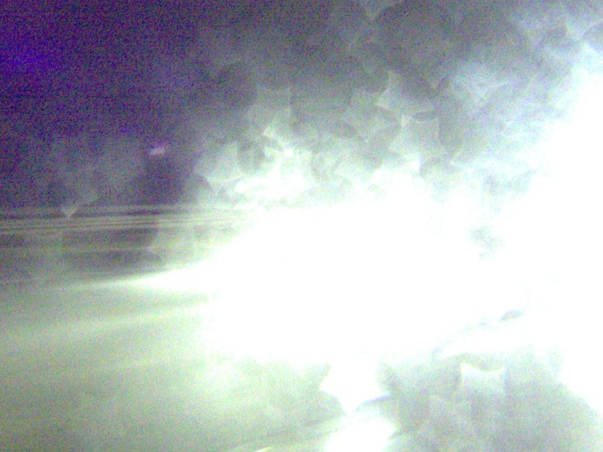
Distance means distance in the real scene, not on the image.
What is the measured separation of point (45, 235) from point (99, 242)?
205 centimetres

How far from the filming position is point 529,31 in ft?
127

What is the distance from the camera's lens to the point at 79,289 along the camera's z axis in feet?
30.8

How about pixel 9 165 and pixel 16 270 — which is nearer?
pixel 16 270

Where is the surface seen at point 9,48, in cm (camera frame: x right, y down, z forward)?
(-1001, -584, 2350)

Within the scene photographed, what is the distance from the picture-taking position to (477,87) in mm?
44556

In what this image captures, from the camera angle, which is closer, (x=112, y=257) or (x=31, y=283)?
(x=31, y=283)

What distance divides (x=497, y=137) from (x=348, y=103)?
11276 mm

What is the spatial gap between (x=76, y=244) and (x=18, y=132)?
27.4ft

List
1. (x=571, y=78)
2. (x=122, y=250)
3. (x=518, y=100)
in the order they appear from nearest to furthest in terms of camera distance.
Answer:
(x=122, y=250) < (x=518, y=100) < (x=571, y=78)

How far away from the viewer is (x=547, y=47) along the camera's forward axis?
159 ft

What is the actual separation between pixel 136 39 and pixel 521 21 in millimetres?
22043

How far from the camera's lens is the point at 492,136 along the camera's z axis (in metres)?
39.4

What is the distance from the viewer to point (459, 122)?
37535mm

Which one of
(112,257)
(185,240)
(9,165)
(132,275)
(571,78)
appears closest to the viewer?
(132,275)

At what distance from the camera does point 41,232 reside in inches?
639

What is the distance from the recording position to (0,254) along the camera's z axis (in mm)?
13315

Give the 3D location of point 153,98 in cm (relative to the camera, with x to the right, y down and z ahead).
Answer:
(-551, -455, 2622)

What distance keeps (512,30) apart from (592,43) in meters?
7.24

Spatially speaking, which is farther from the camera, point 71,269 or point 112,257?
point 112,257

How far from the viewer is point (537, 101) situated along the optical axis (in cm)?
3826

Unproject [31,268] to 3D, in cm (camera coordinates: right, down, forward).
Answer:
(-445, 69, 1154)

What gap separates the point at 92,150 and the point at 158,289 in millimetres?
14681
